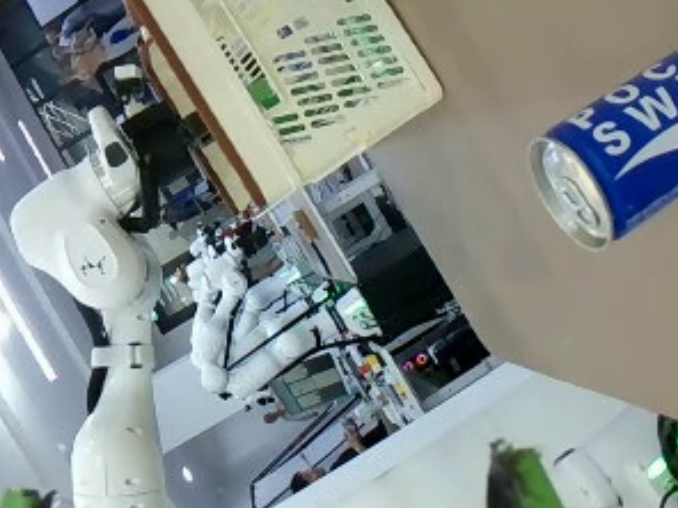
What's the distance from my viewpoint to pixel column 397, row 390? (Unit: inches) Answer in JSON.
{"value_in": 132.7}
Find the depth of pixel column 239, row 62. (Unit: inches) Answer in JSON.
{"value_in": 28.1}
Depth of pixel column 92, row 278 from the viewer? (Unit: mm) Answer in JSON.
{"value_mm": 924}
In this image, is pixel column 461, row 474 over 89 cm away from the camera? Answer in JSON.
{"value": true}
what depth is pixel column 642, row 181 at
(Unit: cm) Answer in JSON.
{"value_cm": 30.2}
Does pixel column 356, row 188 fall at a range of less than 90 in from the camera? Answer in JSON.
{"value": false}
